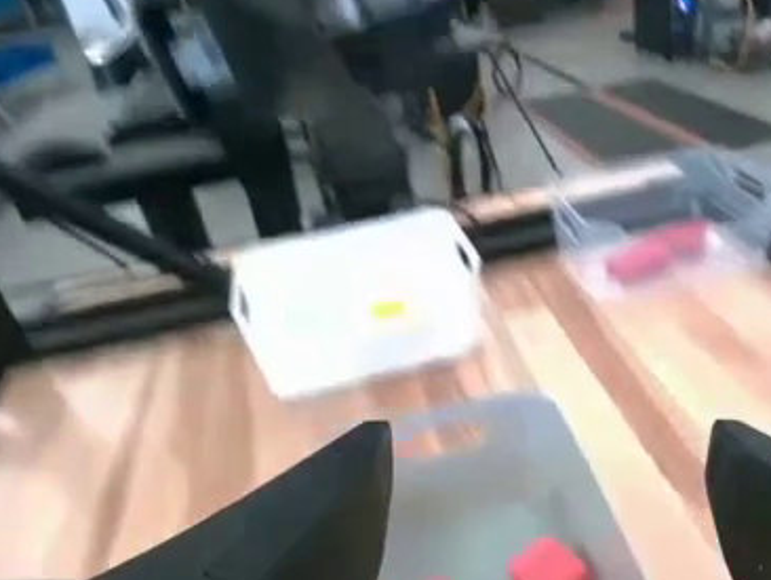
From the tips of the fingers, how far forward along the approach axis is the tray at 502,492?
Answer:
264 millimeters
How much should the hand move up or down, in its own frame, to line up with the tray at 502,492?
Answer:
Down 183 millimeters
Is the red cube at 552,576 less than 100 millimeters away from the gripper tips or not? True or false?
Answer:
False
